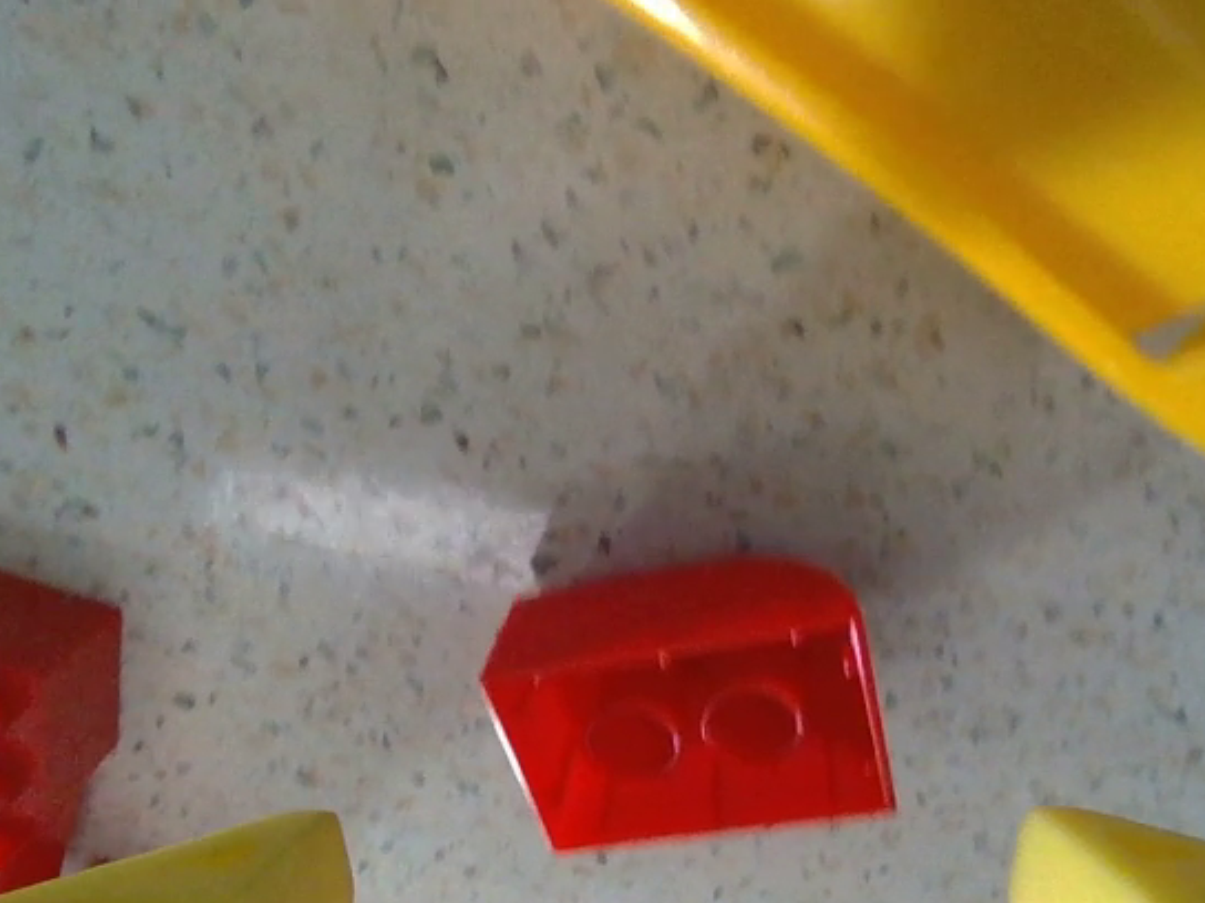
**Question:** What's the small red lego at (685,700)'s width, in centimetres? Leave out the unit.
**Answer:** 4.7

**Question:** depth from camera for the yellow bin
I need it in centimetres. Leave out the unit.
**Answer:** 6.1

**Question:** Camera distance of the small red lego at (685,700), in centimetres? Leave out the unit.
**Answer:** 11.1

